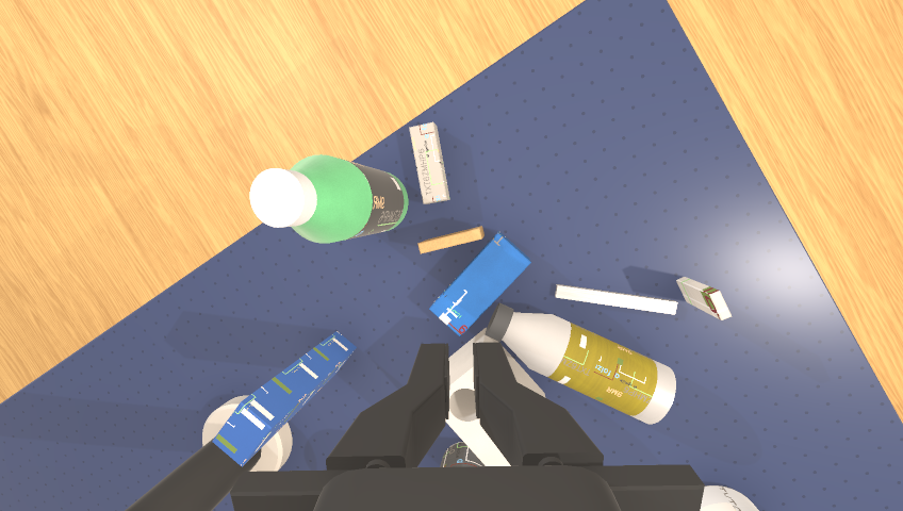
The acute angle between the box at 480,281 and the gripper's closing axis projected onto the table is 47 deg.
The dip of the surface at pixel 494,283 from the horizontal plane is 0 deg.
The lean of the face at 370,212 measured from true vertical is 0 deg.
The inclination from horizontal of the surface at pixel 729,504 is 90 deg.
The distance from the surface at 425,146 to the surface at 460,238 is 8.5 cm.
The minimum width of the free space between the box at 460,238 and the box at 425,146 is 2.9 cm.
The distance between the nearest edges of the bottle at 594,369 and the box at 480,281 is 0.5 cm.
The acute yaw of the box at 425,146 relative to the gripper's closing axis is 81 deg.
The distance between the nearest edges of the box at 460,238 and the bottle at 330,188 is 2.9 cm.
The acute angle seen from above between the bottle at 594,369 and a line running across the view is 23 deg.
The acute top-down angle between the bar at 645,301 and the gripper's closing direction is 8 deg.
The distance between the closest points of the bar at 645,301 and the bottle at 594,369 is 1.6 cm.
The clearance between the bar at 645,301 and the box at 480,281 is 3.3 cm.
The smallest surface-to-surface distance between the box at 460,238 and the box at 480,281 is 0.7 cm.
